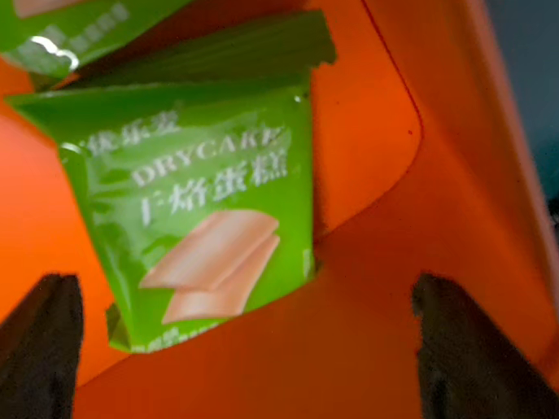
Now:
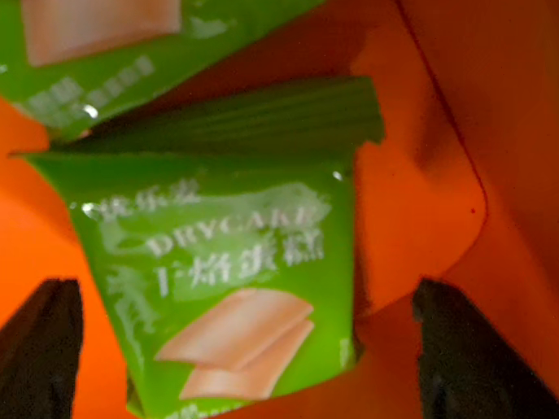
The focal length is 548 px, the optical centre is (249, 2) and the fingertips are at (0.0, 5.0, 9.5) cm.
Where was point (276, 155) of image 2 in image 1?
[244, 82]
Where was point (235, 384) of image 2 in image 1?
[212, 304]
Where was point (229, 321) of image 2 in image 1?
[206, 244]
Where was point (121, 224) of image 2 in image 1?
[108, 158]
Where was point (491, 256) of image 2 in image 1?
[429, 172]
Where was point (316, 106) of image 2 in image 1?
[276, 39]
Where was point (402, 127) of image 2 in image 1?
[349, 51]
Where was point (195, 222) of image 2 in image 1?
[174, 151]
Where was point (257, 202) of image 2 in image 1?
[229, 128]
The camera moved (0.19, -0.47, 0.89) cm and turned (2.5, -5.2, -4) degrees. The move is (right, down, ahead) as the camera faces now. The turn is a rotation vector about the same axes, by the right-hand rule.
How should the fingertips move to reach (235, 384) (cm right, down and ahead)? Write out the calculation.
In image 1: (212, 304)
Lens distortion: small
With the camera's turn undone = (212, 304) rotated by (-2.5, 5.2, 4) degrees = (239, 333)
Disparity in y = 333 - 384 = -51 px
Pixels from centre = 333 - 2 = 331 px
Depth = (focal length × move down - pixels from centre × move ahead) / disparity = (548 × (-0.47) - 331 × 0.89) / (-51) = (-257.56 - 294.59) / (-51) = -552.15 / (-51) = 10.8 cm
Right of the camera ≈ -0.3 cm
Down from the camera ≈ 7.1 cm
From the fingertips = (right, down, depth) - fingertips = (-0.3, 7.1, 10.8) - (0.0, 5.0, 9.5) = (-0.3, 2.1, 1.3) cm
If I closed now, would that point be between the fingertips? no
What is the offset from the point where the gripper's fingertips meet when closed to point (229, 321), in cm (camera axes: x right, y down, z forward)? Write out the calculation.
In image 1: (206, 244)
Lens distortion: small
With the camera's turn undone = (206, 244) rotated by (-2.5, 5.2, 4) degrees = (238, 270)
Disparity in y = 270 - 321 = -51 px
Pixels from centre = 270 - 2 = 268 px
Depth = (focal length × move down - pixels from centre × move ahead) / disparity = (548 × (-0.47) - 268 × 0.89) / (-51) = (-257.56 - 238.52) / (-51) = -496.08 / (-51) = 9.7 cm
Right of the camera ≈ -0.4 cm
Down from the camera ≈ 5.3 cm
From the fingertips = (right, down, depth) - fingertips = (-0.4, 5.3, 9.7) - (0.0, 5.0, 9.5) = (-0.4, 0.3, 0.2) cm
If I closed now, would that point be between the fingertips? yes
